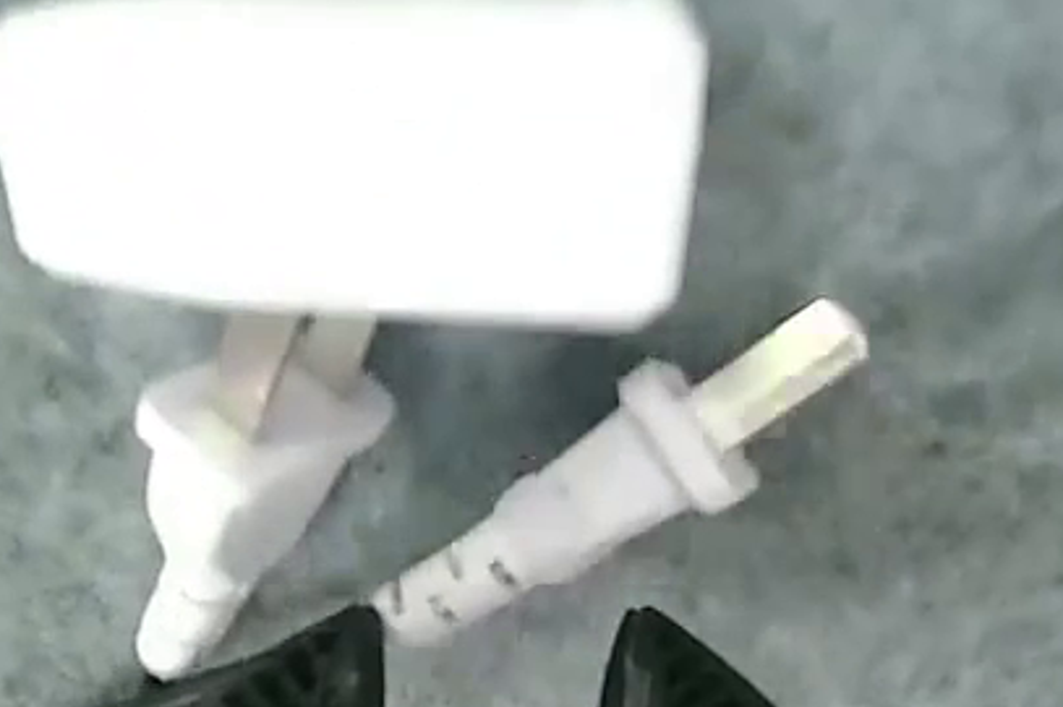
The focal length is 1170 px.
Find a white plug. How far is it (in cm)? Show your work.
Position in the image: (664, 457)
Endpoints: (448, 545), (865, 353)
Apparent span = sqrt((865 - 448)^2 + (545 - 353)^2) = 459 px
Real span: about 4.8 cm
Distance from the camera = focal length * real span / apparent span = 1170 * 4.8 / 459 = 12.2 cm
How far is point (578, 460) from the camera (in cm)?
12.2
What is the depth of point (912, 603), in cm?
13.1
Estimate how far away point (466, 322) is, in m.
0.116
